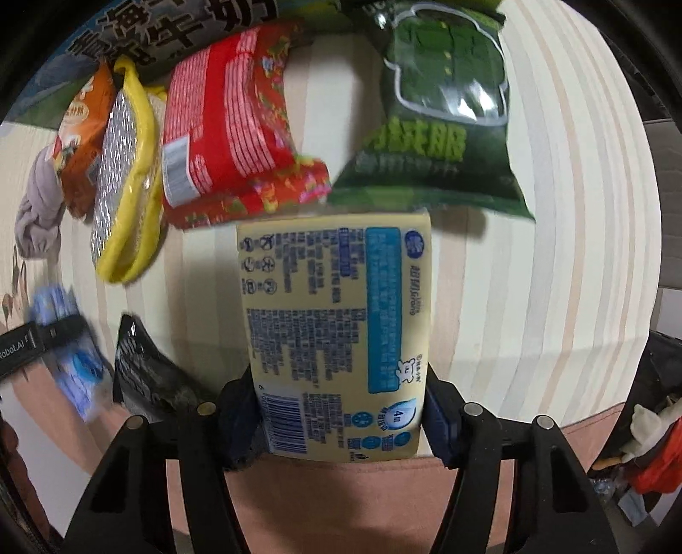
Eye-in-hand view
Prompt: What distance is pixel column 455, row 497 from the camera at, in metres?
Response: Roughly 0.041 m.

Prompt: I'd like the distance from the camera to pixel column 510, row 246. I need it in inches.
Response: Roughly 6.8 in.

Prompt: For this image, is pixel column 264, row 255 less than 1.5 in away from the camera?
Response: No.

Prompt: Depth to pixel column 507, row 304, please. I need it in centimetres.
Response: Roughly 17.8 cm.

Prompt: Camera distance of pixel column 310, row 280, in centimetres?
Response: Roughly 7.3 cm.

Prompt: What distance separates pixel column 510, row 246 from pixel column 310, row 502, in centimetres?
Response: Roughly 30.0 cm.

